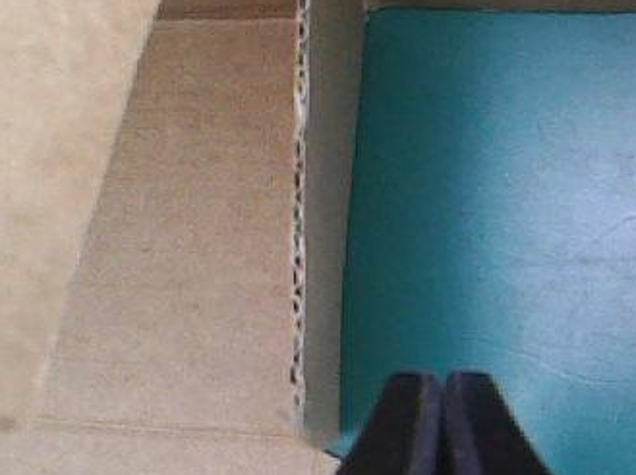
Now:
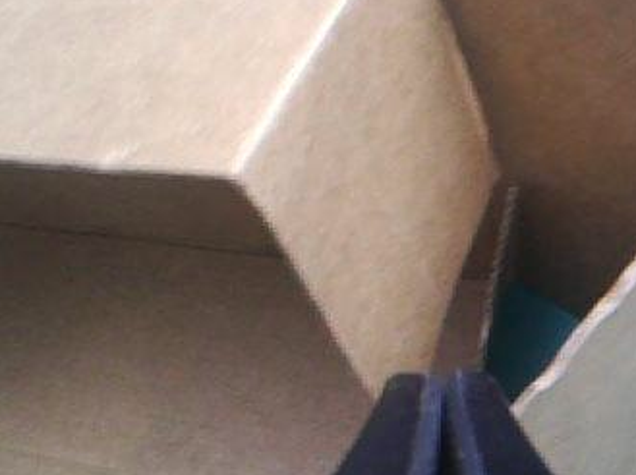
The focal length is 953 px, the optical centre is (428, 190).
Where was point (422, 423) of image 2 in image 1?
on the gripper
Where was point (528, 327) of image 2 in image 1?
[407, 91]
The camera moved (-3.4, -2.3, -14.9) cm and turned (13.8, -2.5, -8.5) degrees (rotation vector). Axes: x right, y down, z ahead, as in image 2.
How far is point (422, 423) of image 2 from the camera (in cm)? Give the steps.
Match in image 1: it moves with the camera, so can't triangulate
Estimated depth ~ 10.2 cm
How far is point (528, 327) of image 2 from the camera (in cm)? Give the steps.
Match in image 1: (407, 91)
Lens distortion: small
With the camera's turn undone = (407, 91) rotated by (-13.8, 2.5, 8.5) degrees = (446, 322)
Disparity in x = 446 - 528 = -82 px
Pixels from centre = 446 - 428 = 18 px
Depth = (focal length * move right - pixels from centre * move ahead) / disparity = (953 * (-3.4) - 18 * (-14.9)) / (-82) = (-3240.2 - (-268.2)) / (-82) = -2972 / (-82) = 36.2 cm
